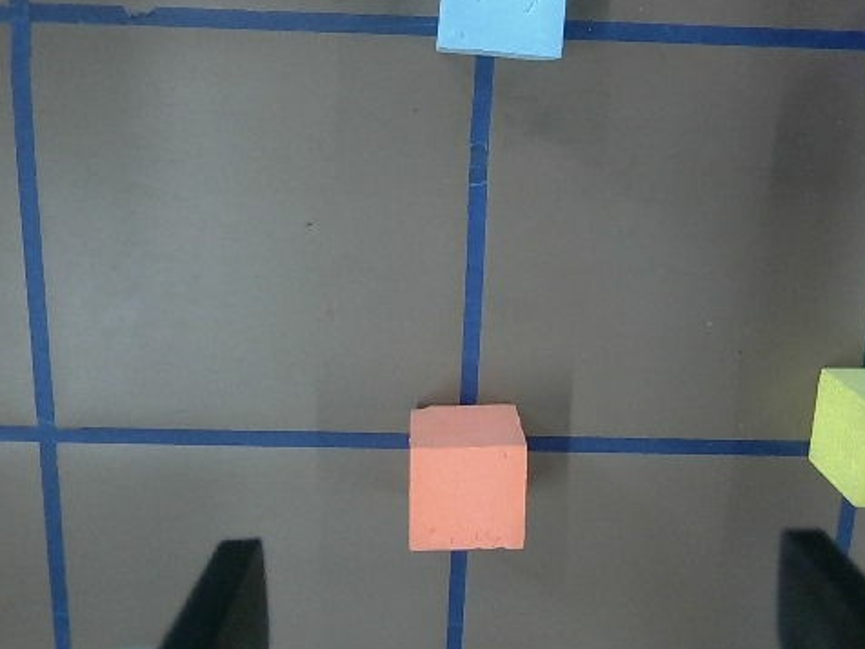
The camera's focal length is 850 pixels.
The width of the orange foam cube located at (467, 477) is 6.1 centimetres.
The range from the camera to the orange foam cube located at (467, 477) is 43.7 centimetres.
